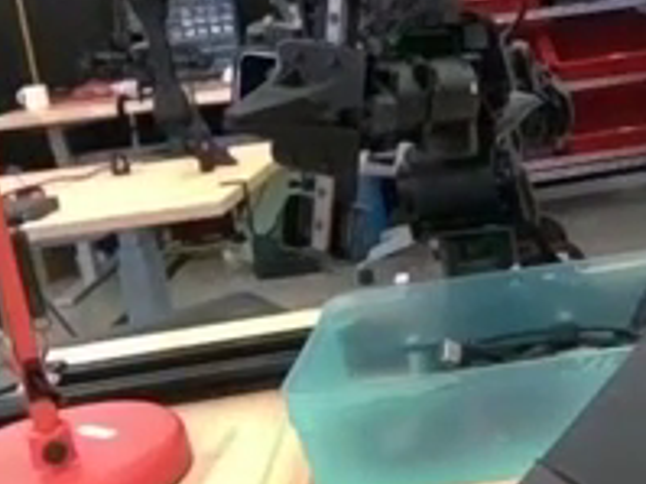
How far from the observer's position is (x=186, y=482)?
26.25 inches

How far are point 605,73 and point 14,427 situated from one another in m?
4.063

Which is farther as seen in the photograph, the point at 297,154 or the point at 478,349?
the point at 478,349

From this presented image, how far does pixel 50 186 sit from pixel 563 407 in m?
2.052

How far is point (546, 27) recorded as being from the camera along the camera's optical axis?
455.5 cm

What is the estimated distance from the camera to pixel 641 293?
708 mm

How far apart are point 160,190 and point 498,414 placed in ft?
5.676

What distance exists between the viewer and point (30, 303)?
64.8 cm

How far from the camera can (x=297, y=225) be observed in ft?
2.119

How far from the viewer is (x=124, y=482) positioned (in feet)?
2.115

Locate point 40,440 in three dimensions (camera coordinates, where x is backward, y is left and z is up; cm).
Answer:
(-66.2, 15.2, -11.2)

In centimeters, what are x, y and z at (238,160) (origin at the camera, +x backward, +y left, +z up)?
(-250.6, 17.5, 18.5)

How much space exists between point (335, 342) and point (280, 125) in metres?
0.204

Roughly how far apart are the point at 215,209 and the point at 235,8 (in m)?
3.211

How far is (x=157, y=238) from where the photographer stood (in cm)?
237.8

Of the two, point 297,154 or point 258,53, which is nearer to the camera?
point 297,154

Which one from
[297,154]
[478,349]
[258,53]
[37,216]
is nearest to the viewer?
[297,154]

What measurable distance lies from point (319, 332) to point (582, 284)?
181mm

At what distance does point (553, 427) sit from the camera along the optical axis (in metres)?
0.562

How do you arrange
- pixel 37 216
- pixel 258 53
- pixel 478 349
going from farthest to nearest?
pixel 37 216, pixel 478 349, pixel 258 53

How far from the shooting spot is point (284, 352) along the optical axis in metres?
0.834

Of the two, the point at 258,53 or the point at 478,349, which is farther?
the point at 478,349

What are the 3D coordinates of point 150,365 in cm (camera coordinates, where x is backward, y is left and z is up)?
(-85.0, 12.1, -9.1)
